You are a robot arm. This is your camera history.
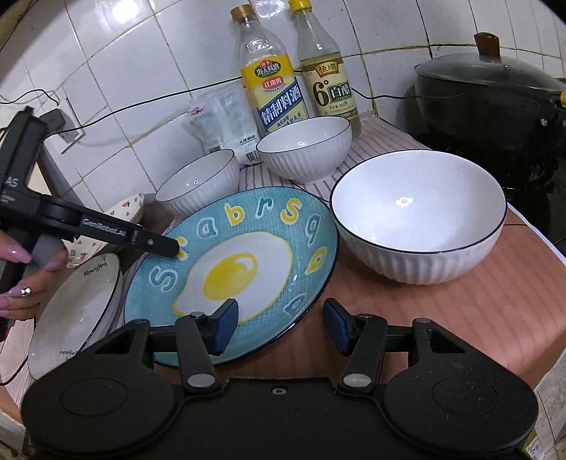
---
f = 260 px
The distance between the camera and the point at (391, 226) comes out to nineteen centimetres.
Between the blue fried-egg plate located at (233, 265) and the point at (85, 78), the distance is forty-seven centimetres.
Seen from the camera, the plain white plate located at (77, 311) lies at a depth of twenty-seven centimetres.
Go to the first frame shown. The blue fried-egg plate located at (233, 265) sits twenty-four centimetres from the camera.
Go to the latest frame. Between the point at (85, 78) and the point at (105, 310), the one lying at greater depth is the point at (85, 78).
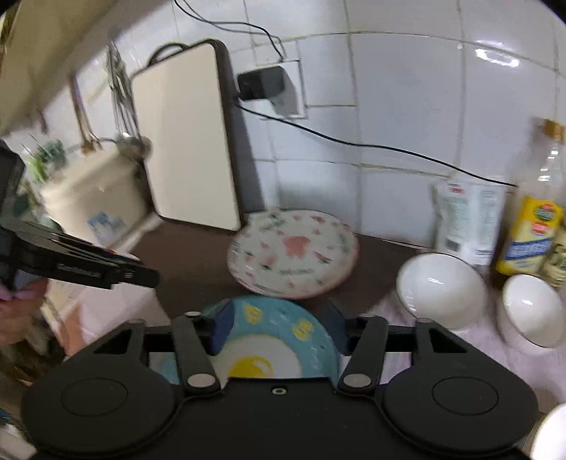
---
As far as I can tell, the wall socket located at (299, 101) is thirty-six centimetres from the camera.
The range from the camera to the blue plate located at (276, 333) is thirty-one centimetres.
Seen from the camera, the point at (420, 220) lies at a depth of thirty-nine centimetres.
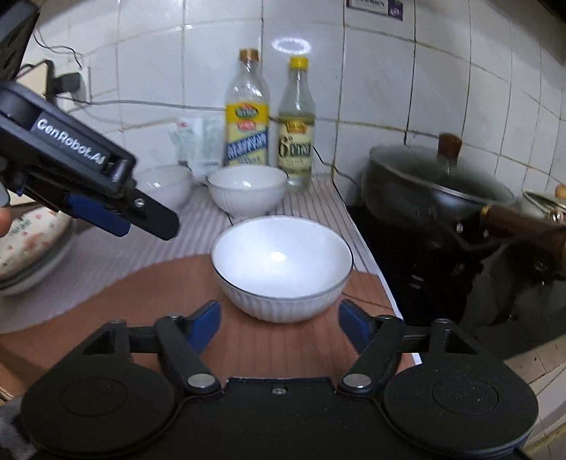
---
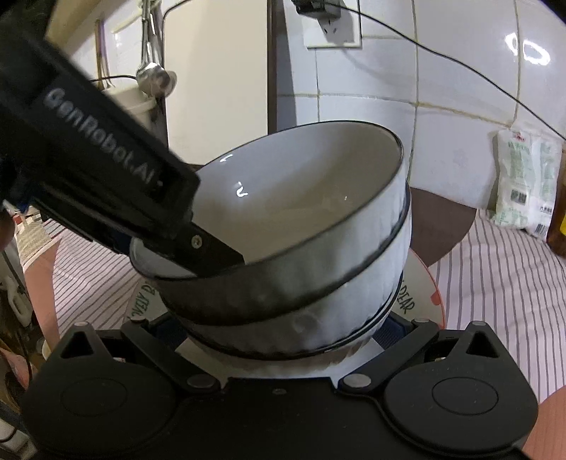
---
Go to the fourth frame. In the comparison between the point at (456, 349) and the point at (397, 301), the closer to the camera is the point at (456, 349).
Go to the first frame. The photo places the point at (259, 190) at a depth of twenty-eight centimetres.
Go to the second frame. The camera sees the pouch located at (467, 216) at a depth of thirty-one centimetres.
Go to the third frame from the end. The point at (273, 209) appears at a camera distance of fifty centimetres.
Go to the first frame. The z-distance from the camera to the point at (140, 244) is twenty-one centimetres.
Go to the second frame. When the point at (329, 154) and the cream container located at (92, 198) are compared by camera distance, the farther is the cream container located at (92, 198).
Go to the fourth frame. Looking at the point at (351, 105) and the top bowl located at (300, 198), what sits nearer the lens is the top bowl located at (300, 198).
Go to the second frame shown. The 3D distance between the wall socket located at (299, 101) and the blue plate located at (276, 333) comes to thirty-three centimetres.
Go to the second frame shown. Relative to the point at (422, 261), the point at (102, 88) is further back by twenty centimetres.
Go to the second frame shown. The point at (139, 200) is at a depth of sixty-one centimetres.
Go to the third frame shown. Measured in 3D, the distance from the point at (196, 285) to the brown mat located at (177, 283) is two centimetres.
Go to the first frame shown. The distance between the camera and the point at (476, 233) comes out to fourteen centimetres.
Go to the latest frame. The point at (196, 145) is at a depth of forty-seven centimetres.
